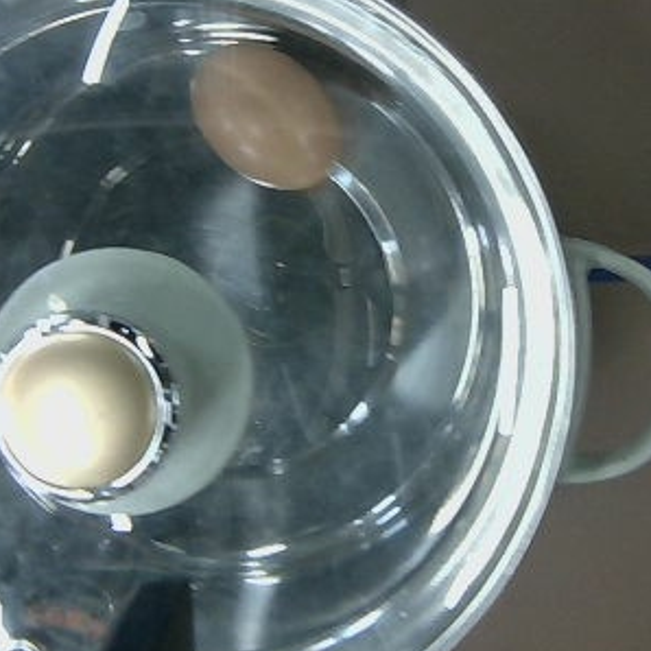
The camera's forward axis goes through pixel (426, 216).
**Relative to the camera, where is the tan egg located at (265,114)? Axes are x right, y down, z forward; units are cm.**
(-5.1, -3.2, 32.0)

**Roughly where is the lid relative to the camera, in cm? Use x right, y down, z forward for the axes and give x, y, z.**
(-9.3, -1.7, 34.6)

